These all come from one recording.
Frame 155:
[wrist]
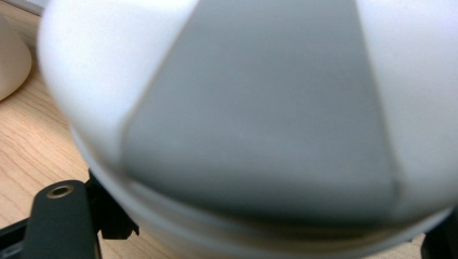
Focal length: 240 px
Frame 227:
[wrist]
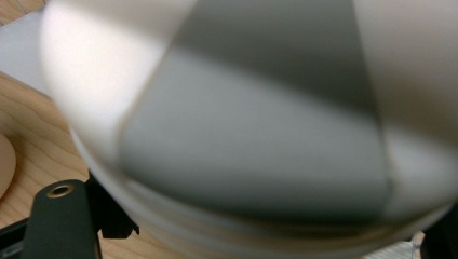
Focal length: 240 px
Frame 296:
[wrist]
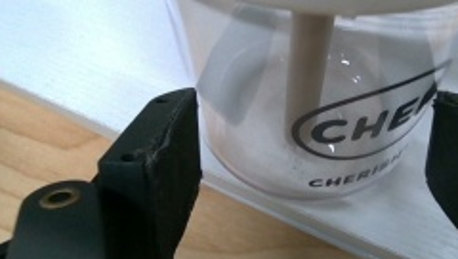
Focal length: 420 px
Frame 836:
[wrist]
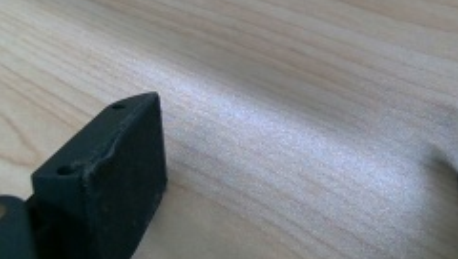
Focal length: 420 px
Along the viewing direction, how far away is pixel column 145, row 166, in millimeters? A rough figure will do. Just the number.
84
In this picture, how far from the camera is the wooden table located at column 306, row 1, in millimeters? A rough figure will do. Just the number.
127
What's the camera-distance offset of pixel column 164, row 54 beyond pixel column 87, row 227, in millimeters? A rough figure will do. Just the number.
58
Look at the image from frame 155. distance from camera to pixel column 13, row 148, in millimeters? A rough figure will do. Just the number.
149
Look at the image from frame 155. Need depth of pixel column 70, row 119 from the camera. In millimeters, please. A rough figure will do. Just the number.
155
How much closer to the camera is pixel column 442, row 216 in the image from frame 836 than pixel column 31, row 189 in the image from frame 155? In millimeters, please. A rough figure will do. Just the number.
39
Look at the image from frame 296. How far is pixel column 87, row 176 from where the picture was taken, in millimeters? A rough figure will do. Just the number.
164
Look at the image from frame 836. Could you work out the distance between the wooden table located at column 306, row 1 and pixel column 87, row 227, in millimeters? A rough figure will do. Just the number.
94
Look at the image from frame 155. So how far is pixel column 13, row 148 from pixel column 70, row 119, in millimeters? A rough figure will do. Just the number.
38
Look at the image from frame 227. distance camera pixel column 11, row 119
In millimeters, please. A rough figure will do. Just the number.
192
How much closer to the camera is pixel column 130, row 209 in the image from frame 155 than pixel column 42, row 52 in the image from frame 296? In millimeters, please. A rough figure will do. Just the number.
96
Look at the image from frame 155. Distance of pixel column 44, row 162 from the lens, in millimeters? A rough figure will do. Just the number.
145
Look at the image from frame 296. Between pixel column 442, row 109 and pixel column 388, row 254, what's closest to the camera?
pixel column 442, row 109
